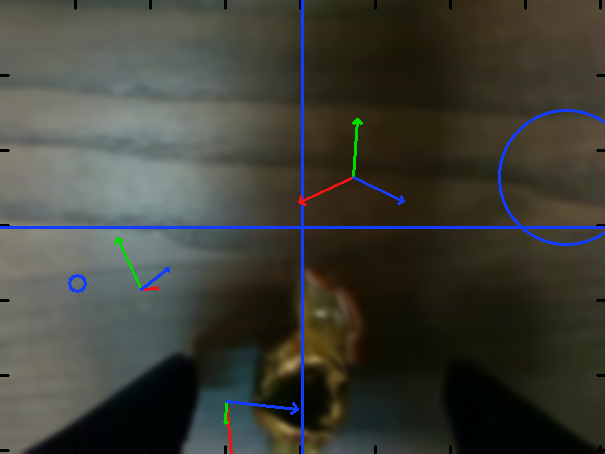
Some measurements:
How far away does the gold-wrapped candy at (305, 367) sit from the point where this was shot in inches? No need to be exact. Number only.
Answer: 3
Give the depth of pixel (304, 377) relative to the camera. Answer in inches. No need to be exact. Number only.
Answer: 3
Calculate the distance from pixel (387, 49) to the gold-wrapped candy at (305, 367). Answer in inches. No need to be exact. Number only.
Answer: 3
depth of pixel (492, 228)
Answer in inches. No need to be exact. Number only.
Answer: 4
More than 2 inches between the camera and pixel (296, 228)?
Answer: Yes.
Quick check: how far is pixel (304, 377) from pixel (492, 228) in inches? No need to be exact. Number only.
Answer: 2
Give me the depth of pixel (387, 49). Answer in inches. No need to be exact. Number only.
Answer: 3
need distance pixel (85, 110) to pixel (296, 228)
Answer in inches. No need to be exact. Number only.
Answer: 2
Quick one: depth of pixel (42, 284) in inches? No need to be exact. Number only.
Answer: 4
